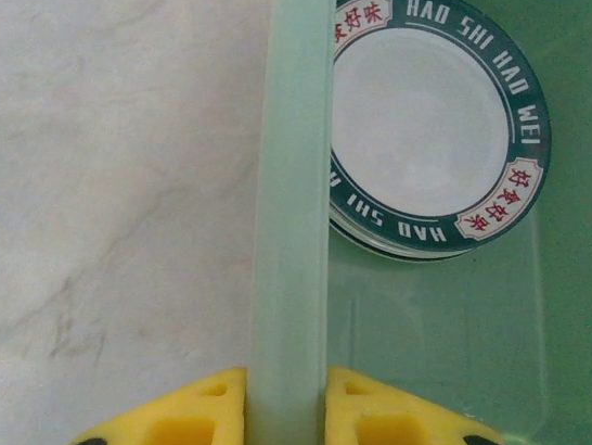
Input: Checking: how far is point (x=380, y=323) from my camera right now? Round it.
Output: 28 cm
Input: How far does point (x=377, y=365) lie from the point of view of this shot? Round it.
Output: 28 cm
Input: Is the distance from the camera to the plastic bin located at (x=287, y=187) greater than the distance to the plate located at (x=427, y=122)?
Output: no
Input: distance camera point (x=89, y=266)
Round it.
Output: 25 cm
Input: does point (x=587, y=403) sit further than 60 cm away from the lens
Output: no
